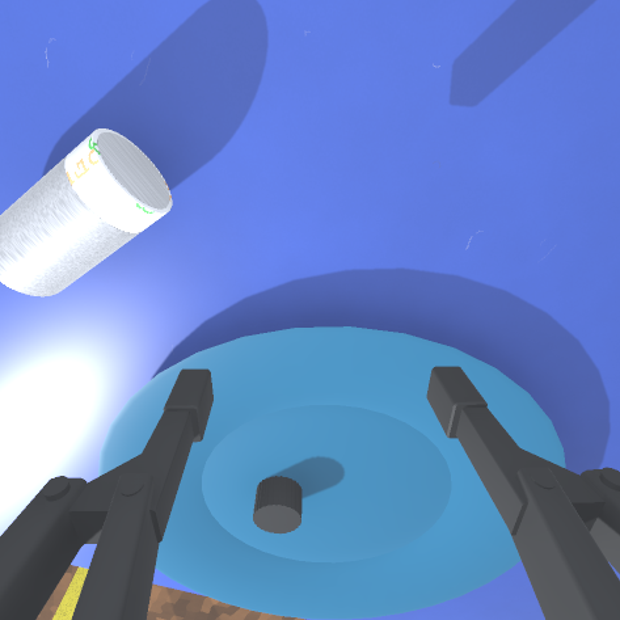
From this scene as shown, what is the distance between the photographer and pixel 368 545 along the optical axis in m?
0.26

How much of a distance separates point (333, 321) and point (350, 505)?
0.14 m

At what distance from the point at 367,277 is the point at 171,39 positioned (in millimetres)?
113

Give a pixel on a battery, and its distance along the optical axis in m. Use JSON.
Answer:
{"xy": [75, 215], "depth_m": 0.112}

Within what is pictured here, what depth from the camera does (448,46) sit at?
0.386 ft

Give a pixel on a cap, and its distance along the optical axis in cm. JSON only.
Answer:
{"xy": [278, 505], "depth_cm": 20.6}

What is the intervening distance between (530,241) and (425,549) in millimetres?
217

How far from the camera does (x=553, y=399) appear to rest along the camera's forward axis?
0.20 metres

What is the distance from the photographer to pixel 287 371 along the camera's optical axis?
171 millimetres

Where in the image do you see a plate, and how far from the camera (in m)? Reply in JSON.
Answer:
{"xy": [349, 467], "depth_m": 0.217}

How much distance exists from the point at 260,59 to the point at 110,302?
4.76 inches

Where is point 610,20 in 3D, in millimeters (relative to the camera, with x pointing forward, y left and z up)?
(115, -95, 92)

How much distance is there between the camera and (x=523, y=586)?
292 millimetres

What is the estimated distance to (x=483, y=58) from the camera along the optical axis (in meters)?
0.12

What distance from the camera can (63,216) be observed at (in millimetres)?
112

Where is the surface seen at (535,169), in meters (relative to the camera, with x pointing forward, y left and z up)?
(0.138, -0.085, 0.053)

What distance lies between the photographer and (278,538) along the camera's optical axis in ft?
0.83
